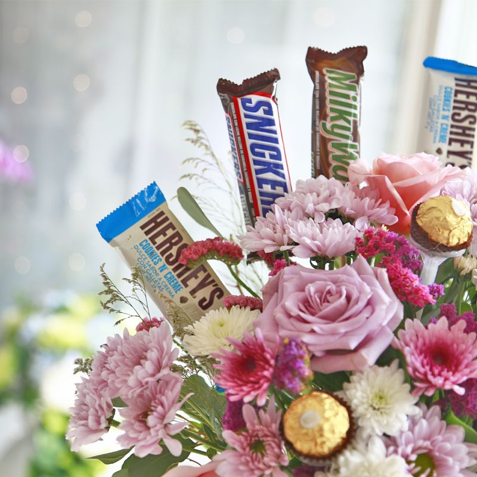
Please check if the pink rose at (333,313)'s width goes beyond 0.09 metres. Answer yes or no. No.
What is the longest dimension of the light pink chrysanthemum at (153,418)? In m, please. 0.05
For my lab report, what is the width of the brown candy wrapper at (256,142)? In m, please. 0.03
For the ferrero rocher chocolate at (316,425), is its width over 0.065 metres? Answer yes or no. No.
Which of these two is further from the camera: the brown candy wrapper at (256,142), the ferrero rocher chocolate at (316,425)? brown candy wrapper
